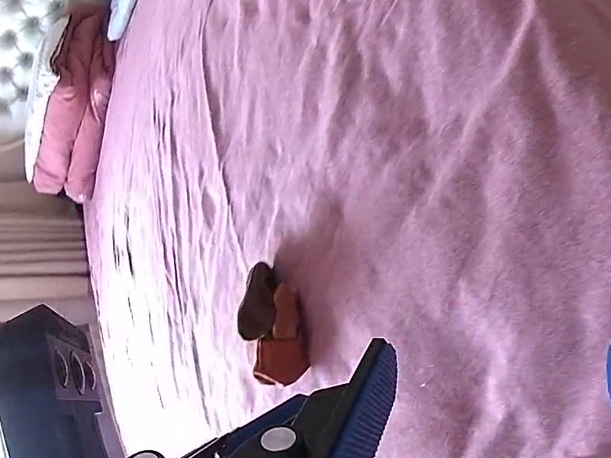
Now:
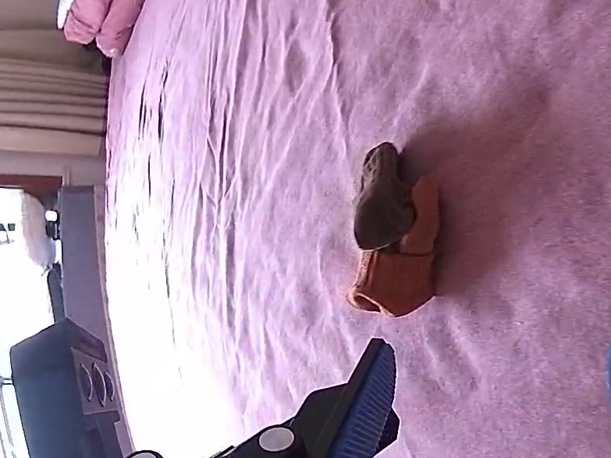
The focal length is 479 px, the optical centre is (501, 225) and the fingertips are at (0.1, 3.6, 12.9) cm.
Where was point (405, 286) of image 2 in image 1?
[286, 363]
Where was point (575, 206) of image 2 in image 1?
[364, 285]
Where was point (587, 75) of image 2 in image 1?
[357, 188]
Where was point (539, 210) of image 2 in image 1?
[347, 292]
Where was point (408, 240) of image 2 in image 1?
[276, 330]
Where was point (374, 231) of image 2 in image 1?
[250, 327]
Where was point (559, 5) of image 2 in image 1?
[335, 139]
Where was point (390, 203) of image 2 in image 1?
[257, 305]
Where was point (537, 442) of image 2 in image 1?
out of view
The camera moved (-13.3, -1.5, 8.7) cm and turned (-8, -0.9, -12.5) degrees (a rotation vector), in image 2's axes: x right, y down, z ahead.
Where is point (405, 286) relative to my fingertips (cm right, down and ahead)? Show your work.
Same point in image 1: (286, 363)
Lens distortion: too large to triangulate
Depth by eye: about 28.7 cm
Right of the camera: about -5.9 cm
Down from the camera: about 3.7 cm
From the fingertips = (right, down, depth) - fingertips = (-5.9, 3.7, 28.7) - (0.1, 3.6, 12.9) = (-6.0, 0.1, 15.8) cm
Between the fingers? no
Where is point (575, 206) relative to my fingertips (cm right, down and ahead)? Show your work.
Same point in image 1: (364, 285)
Lens distortion: small
Without the rotation = (364, 285) rotated by (8, 0.9, 12.5) degrees = (370, 188)
Disparity in x = 370 - 575 = -205 px
Pixels from centre = 370 - 501 = -131 px
Depth = (focal length * move right - pixels from centre * move ahead) / disparity = (479 * (-13.3) - (-131) * 8.7) / (-205) = (-6370.7 - (-1139.7)) / (-205) = -5231 / (-205) = 25.5 cm
Right of the camera = (x - centre x) * depth / focal length = (575 - 501) * 25.5 / 479 = 3.9 cm
Down from the camera = (y - centre y) * depth / focal length = (206 - 225) * 25.5 / 479 = -1.0 cm
From the fingertips = (right, down, depth) - fingertips = (3.9, -1.0, 25.5) - (0.1, 3.6, 12.9) = (3.8, -4.6, 12.6) cm
Between the fingers? no
